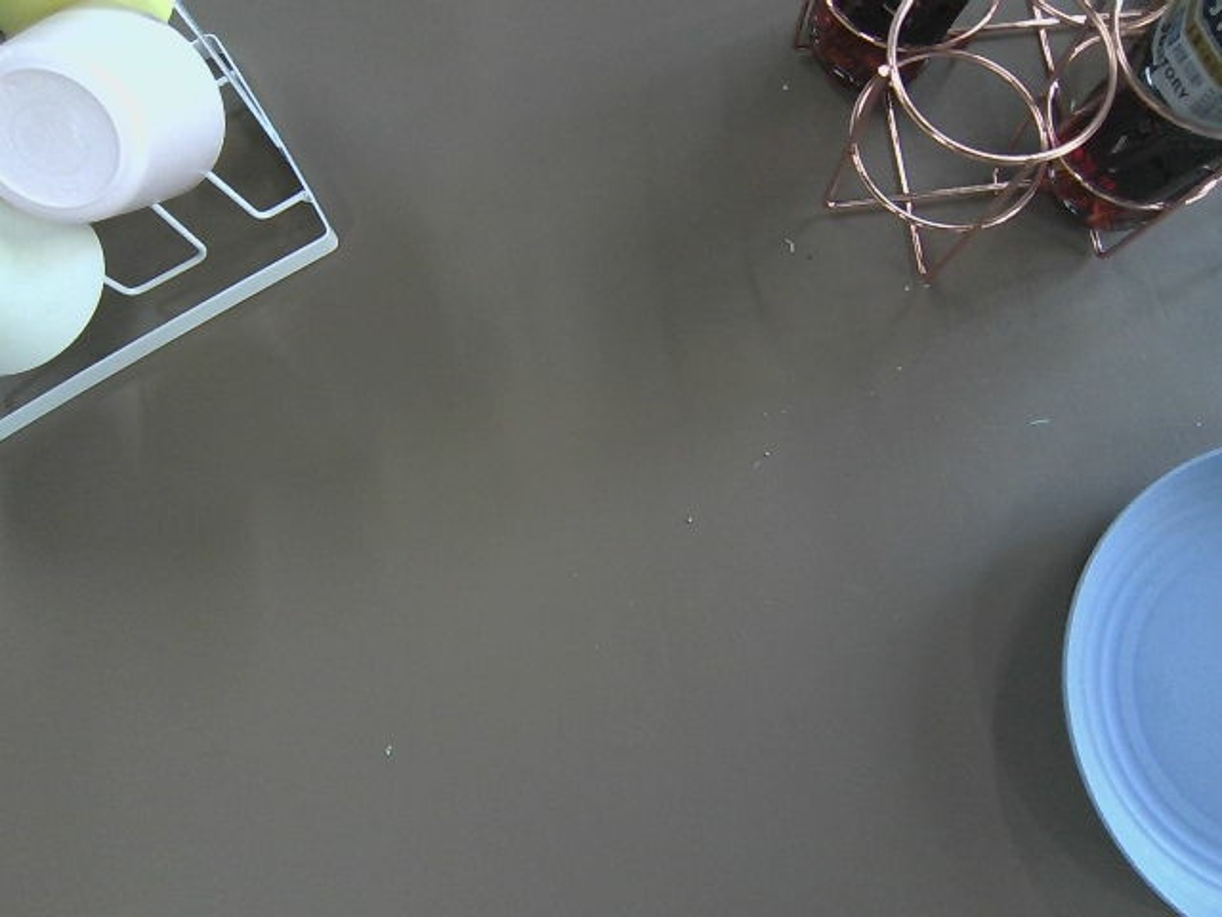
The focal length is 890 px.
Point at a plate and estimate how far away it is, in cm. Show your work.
Location: (1156, 707)
Edges: (1141, 493), (1141, 877)
Size in the image = 877 - 493 = 384 px
Actual size ≈ 16.2 cm
Depth = focal length × actual size / size in the image = 890 × 16.2 / 384 = 37.5 cm
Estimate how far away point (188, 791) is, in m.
0.405
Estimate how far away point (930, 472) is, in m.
0.425
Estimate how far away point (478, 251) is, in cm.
44.9
